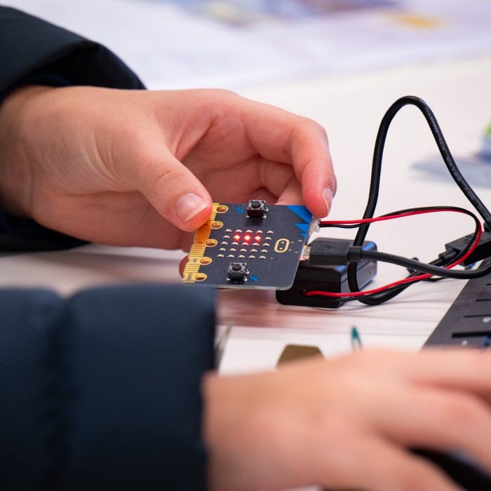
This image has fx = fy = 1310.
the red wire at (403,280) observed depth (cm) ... 55.4
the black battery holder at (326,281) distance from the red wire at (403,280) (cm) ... 3.3
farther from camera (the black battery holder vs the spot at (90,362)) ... black battery holder
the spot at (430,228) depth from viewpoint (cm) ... 64.7
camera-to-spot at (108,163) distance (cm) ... 61.2
